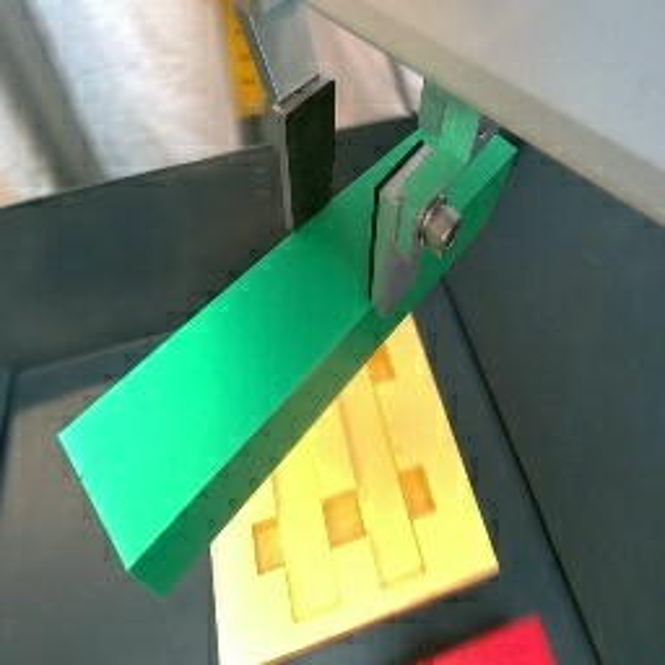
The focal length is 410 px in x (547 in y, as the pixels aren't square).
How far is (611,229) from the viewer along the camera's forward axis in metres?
0.384

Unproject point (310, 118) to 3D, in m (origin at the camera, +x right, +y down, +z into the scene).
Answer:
(-0.005, -0.058, 0.147)

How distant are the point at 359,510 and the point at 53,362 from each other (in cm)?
38.5

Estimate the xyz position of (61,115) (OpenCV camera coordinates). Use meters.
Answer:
(-0.283, -0.174, 0.431)

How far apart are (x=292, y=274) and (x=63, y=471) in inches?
15.72

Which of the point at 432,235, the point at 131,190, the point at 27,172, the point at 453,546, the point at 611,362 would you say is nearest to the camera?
the point at 432,235

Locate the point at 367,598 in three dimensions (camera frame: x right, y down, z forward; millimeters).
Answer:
(34, 160, 323)

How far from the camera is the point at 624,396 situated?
35.6 centimetres

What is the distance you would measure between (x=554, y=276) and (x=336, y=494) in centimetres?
28.0

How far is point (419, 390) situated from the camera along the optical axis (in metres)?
0.399

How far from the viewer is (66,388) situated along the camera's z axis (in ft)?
1.535

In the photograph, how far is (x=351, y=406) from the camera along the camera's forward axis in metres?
0.404

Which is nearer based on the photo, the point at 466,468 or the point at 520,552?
the point at 520,552

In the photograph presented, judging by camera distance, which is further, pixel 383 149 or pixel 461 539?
pixel 383 149

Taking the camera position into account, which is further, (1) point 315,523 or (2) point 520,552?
(2) point 520,552

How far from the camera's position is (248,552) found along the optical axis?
1.112 feet

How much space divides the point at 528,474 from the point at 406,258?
1.184 ft

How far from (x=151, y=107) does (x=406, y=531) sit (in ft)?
1.481

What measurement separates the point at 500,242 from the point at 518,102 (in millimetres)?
443

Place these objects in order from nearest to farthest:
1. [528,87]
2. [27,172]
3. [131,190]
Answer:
1. [528,87]
2. [131,190]
3. [27,172]

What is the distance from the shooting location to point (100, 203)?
1.304ft

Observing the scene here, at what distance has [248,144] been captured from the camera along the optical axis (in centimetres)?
46.7

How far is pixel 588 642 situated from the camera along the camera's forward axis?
0.352m
